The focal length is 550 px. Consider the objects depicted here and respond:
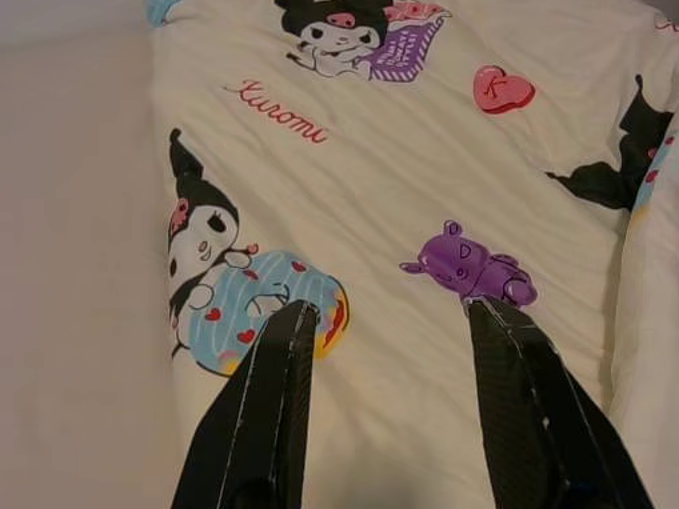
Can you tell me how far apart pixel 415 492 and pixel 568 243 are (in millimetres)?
266

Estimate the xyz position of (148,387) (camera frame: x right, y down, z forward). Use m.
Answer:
(-0.152, 0.106, 0.443)

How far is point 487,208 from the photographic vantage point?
0.532 meters

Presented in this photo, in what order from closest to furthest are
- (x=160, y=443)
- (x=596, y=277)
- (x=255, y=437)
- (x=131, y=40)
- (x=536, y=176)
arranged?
1. (x=255, y=437)
2. (x=160, y=443)
3. (x=596, y=277)
4. (x=536, y=176)
5. (x=131, y=40)

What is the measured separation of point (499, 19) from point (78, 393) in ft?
2.161

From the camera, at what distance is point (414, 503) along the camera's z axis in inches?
14.44

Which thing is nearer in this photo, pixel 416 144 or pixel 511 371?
pixel 511 371

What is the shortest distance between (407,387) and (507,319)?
34.0cm

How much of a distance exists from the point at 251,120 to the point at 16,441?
379 millimetres

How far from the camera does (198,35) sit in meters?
0.726

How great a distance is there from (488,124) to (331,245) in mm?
244

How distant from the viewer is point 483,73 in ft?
2.170

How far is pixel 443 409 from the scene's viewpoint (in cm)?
40.8

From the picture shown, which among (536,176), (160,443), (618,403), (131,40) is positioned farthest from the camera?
(131,40)

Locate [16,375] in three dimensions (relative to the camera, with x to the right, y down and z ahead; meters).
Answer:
(-0.266, 0.100, 0.461)

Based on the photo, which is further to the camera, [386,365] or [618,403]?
[386,365]

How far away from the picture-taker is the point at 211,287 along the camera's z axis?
46.0 cm

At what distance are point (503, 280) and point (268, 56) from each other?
0.421 metres

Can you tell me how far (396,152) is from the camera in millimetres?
595

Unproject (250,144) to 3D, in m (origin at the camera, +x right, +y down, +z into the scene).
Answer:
(-0.094, -0.116, 0.587)

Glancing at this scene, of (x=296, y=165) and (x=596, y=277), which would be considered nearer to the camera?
(x=596, y=277)

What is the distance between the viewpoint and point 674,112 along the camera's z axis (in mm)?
533

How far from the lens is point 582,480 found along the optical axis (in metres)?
0.065
